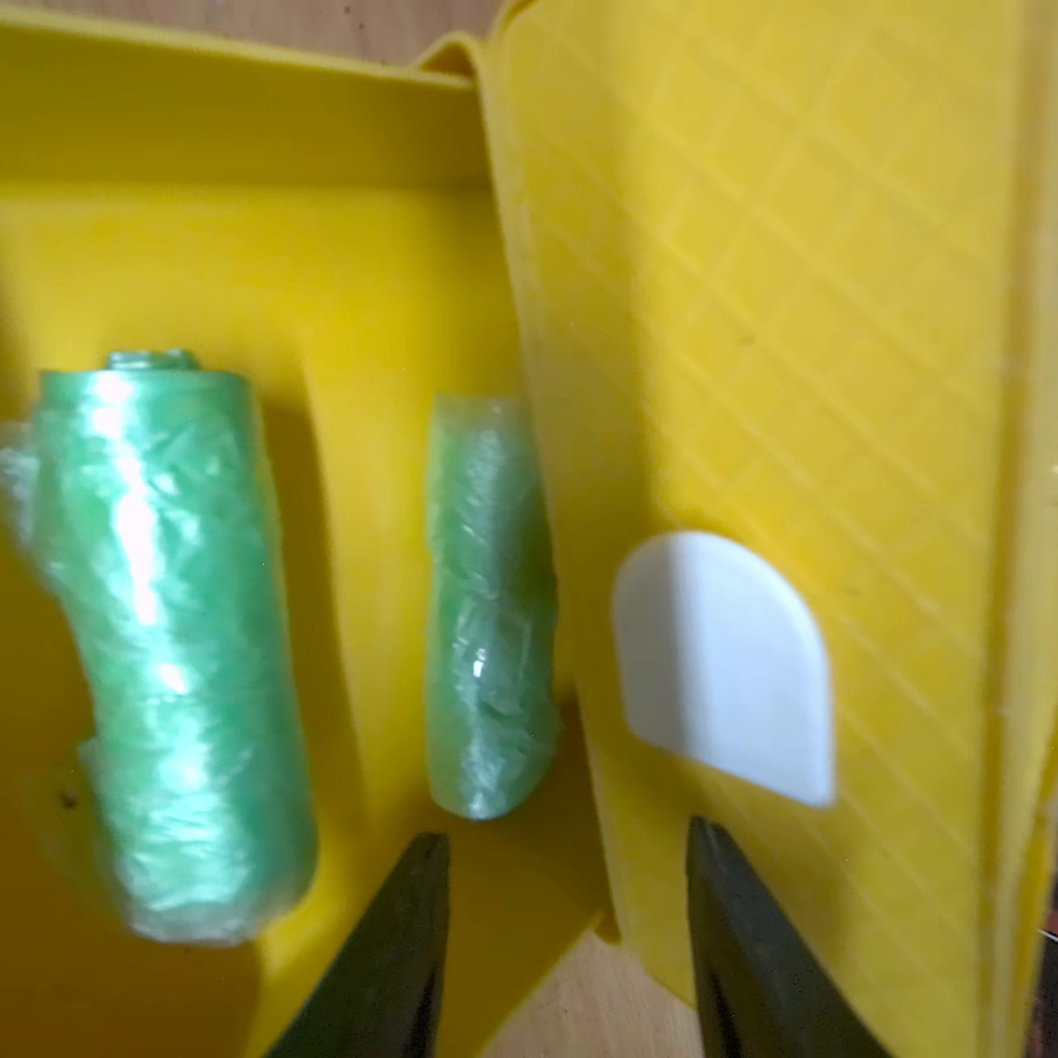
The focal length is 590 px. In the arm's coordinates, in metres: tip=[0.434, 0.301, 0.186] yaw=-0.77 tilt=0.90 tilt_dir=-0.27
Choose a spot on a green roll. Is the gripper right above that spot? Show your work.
Green roll: at (494, 725)
Where the gripper would land: (299, 706)
Gap right in the image ~ 0.037 m
Gap up in the image ~ -0.006 m
Image right, in the arm's axes = (cos(yaw), sin(yaw)) = (cos(-0.77), sin(-0.77)) = (0.718, -0.696)
Image up, in the arm's axes = (-sin(yaw), cos(yaw)) = (0.696, 0.718)
Move = gap right * image right + gap up * image up = 0.037 * (0.718, -0.696) + (-0.006) * (0.696, 0.718) = (0.022, -0.030) m
Target = tip + move = (0.434, 0.301) + (0.022, -0.030) = (0.456, 0.271) m
Length of the move = sqrt(0.022**2 + (-0.030)**2) = 0.037 m
Lined up (within 0.02 m)? 0.037 >= 0.02, so no
